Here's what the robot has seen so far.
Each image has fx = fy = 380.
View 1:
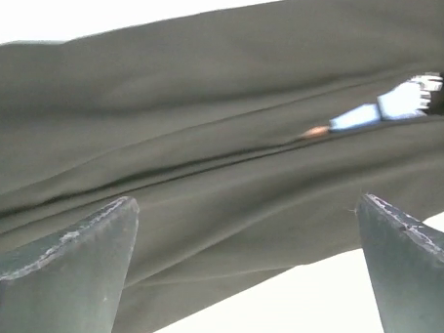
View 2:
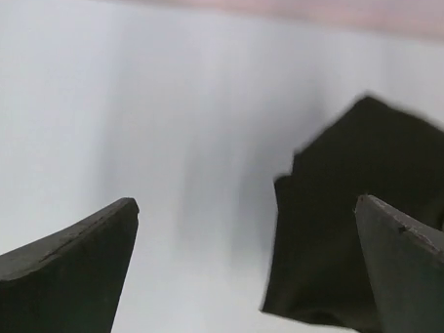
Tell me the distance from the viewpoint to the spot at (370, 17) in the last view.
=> about 56.0 cm
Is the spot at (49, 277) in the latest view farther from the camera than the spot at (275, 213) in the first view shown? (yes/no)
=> no
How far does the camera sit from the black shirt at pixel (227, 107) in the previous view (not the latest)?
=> about 25.3 cm
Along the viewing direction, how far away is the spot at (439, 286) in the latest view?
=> about 8.3 cm
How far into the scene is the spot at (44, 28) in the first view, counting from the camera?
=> about 20.2 cm
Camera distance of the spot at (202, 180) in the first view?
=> about 25.8 cm
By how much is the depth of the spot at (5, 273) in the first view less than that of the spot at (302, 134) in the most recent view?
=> 44.0 cm
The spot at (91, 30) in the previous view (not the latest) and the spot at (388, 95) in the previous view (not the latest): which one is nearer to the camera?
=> the spot at (91, 30) in the previous view (not the latest)
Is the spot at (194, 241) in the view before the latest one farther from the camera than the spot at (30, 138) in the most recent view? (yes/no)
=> no
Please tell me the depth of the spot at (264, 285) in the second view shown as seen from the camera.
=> about 47.0 cm
